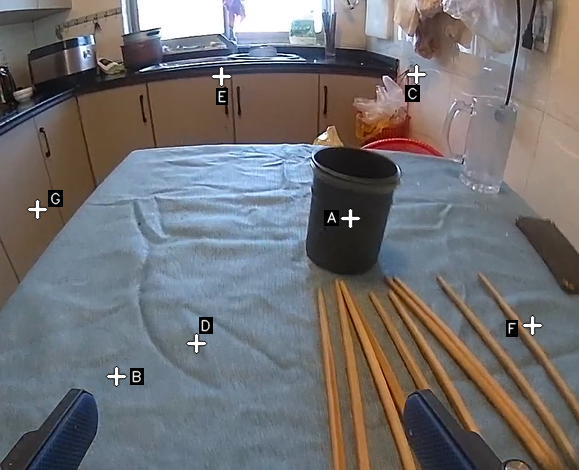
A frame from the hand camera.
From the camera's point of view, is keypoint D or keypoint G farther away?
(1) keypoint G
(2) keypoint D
1

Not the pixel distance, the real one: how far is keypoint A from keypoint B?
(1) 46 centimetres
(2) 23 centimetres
2

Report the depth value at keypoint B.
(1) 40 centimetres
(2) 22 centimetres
2

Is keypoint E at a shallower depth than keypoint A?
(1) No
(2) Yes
1

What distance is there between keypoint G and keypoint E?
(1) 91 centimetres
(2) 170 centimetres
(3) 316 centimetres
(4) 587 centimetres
1

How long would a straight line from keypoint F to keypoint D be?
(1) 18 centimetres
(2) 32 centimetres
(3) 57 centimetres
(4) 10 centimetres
2

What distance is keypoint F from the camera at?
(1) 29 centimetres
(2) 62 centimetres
1

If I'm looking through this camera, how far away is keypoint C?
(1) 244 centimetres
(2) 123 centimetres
2

